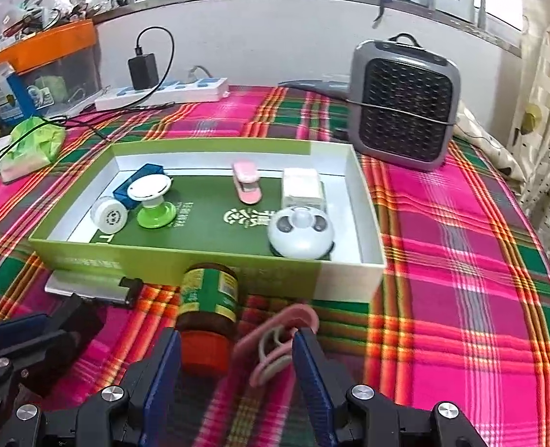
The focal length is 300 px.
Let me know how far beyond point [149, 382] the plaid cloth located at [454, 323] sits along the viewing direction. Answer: 92 millimetres
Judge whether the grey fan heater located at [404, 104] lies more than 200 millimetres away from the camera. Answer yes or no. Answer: yes
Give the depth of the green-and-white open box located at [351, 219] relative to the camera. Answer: 236 millimetres
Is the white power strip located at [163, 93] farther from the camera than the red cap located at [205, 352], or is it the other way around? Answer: the white power strip
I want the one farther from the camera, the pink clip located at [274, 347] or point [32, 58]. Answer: point [32, 58]
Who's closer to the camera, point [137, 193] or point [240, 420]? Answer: point [240, 420]
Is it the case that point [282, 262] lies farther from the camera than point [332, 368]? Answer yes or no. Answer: yes
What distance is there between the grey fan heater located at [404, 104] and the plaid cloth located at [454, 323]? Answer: 207 millimetres
